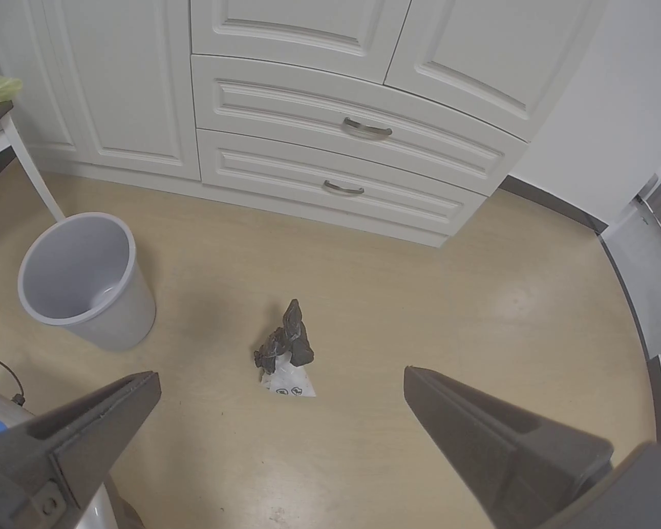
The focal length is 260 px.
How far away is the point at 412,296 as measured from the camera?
0.776 meters

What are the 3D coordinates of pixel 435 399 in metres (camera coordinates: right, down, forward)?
(0.036, 0.044, 0.082)

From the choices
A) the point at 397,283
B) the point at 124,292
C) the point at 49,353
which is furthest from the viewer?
the point at 397,283

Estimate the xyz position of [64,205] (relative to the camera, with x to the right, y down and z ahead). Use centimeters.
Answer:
(-85.9, -18.2, 57.6)

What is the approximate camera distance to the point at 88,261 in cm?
42.2

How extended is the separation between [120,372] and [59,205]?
2.047ft

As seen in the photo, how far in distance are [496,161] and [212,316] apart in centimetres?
78.6

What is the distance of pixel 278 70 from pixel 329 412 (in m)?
0.713

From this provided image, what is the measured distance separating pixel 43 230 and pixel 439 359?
1.223 metres

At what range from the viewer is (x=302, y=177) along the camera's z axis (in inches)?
26.34

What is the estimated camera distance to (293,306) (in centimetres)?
47.2

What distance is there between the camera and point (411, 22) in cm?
36.5

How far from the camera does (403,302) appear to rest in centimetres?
75.6

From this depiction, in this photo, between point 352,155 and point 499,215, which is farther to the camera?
point 499,215

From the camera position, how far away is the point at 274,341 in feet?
1.588

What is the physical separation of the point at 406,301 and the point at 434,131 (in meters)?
0.449

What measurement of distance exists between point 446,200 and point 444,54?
0.391 meters

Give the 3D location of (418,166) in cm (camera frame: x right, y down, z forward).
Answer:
(22.4, -23.5, 62.8)

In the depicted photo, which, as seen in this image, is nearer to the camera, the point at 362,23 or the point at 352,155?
the point at 362,23

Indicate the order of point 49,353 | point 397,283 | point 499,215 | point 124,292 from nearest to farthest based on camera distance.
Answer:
point 124,292 < point 49,353 < point 397,283 < point 499,215

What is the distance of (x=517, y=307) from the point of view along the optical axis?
889mm

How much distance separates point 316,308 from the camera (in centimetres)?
66.8
